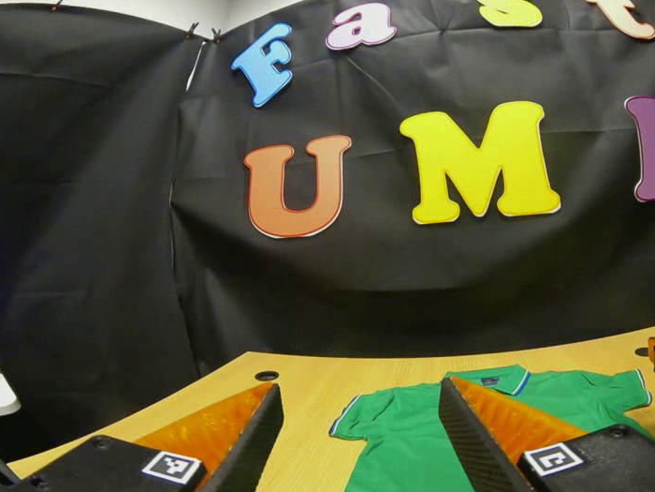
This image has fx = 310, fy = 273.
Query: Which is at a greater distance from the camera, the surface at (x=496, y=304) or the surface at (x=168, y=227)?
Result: The surface at (x=168, y=227).
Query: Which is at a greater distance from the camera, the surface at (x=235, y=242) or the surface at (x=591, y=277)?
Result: The surface at (x=235, y=242).
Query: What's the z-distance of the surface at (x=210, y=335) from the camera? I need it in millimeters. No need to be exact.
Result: About 847 mm.
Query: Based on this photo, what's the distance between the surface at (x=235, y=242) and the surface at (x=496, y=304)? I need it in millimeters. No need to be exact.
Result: About 689 mm.
